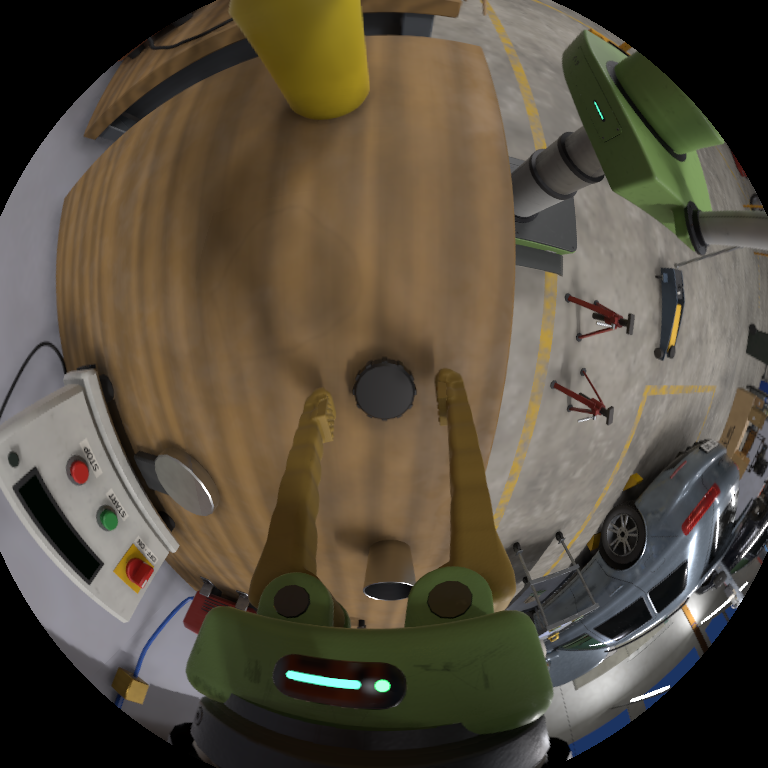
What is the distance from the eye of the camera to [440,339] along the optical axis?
0.589 ft

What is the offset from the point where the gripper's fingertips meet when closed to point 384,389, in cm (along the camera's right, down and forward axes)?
(0.0, -0.4, 0.3)

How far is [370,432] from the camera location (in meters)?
0.207

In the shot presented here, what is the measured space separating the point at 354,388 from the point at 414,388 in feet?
0.140

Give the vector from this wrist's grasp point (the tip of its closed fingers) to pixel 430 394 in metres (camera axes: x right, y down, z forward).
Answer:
(0.036, 0.000, 0.021)

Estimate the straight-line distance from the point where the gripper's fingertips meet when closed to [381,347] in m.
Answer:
0.036

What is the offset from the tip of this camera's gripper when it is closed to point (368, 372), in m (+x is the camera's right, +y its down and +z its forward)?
(-0.011, -0.016, -0.001)

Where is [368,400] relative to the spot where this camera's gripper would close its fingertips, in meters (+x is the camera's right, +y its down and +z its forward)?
(-0.011, 0.004, 0.006)

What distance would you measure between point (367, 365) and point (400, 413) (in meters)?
0.043

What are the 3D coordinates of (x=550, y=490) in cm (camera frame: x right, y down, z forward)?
(118.4, 75.7, 141.2)

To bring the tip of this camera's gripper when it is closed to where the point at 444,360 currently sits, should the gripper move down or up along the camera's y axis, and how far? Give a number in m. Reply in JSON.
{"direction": "up", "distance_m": 0.026}

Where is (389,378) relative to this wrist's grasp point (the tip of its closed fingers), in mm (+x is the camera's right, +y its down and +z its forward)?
(4, -12, 0)

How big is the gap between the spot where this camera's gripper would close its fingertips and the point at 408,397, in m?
0.018

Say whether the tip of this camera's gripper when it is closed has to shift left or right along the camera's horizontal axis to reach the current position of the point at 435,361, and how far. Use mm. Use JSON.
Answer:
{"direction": "right", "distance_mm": 38}

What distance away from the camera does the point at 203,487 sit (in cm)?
21.7

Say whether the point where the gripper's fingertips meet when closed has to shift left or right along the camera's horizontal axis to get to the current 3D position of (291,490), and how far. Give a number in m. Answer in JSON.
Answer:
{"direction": "left", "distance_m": 0.034}

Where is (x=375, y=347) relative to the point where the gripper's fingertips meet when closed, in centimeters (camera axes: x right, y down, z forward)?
(-0.6, -3.5, 0.9)

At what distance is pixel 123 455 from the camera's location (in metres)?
0.198

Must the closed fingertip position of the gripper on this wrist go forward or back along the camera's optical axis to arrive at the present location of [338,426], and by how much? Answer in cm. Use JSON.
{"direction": "forward", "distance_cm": 3.2}

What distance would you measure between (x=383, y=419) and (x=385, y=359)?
0.045 meters
